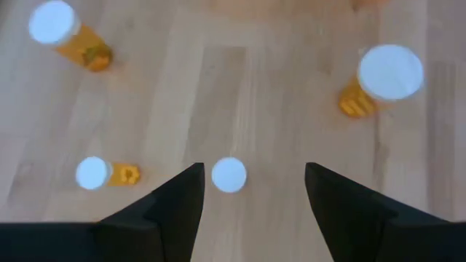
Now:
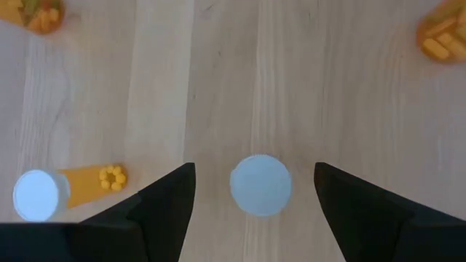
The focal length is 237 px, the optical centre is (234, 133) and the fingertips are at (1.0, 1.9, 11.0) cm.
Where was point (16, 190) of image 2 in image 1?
[79, 168]
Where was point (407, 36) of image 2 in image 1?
[332, 99]
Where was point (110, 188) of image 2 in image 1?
[127, 181]
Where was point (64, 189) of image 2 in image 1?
[109, 171]
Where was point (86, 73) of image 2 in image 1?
[121, 100]
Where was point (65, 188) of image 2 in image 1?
[110, 170]
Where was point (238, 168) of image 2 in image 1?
[215, 167]
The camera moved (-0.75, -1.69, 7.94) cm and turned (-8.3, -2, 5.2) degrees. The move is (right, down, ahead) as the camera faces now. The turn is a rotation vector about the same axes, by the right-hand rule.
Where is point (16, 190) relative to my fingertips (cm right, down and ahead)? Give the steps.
Match in image 1: (79, 168)
Lens distortion: small
Without the rotation = (79, 168) rotated by (8.3, 2, -5.2) degrees = (95, 146)
Shift in x = 95 - 16 = 79 px
Pixels from centre = 95 - 234 = -139 px
Depth = (focal length * move right - pixels from centre * move ahead) / shift = (237 * (-0.75) - (-139) * 7.94) / 79 = (-177.75 - (-1103.66)) / 79 = 925.91 / 79 = 11.7 cm
Right of the camera: about -11.0 cm
Down from the camera: about 2.9 cm
Offset = (right, down, depth) - fingertips = (-11.0, 2.9, 11.7) - (1.0, 1.9, 11.0) = (-12.0, 1.0, 0.7) cm
Would closing now pinch that exact spot? no
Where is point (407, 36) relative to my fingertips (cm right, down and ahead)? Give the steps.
Match in image 1: (332, 99)
Lens distortion: small
Without the rotation = (332, 99) rotated by (8.3, 2, -5.2) degrees = (340, 52)
Shift in x = 340 - 407 = -67 px
Pixels from centre = 340 - 234 = 106 px
Depth = (focal length * move right - pixels from centre * move ahead) / shift = (237 * (-0.75) - 106 * 7.94) / (-67) = (-177.75 - 841.64) / (-67) = -1019.39 / (-67) = 15.2 cm
Right of the camera = (x - centre x) * depth / focal length = (407 - 234) * 15.2 / 237 = 11.1 cm
Down from the camera = (y - centre y) * depth / focal length = (36 - 133) * 15.2 / 237 = -6.2 cm
Offset = (right, down, depth) - fingertips = (11.1, -6.2, 15.2) - (1.0, 1.9, 11.0) = (10.1, -8.1, 4.2) cm
Would closing now pinch that exact spot? no
